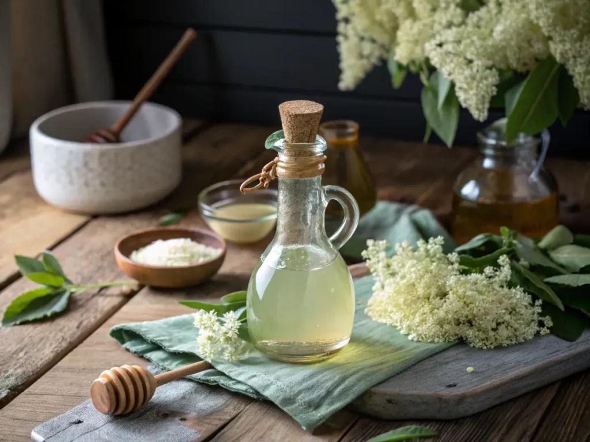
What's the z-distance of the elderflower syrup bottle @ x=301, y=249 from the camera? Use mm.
Approx. 901 millimeters
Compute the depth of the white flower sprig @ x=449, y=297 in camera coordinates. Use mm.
Approx. 928 millimeters
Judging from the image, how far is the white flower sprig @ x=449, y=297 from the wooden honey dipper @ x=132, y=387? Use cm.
Approx. 24.7 centimeters
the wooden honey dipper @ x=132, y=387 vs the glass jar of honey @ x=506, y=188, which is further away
The glass jar of honey
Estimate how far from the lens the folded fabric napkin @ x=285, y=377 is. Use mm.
Approx. 877 millimeters
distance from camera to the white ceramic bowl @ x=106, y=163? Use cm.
Approx. 121.3 centimeters
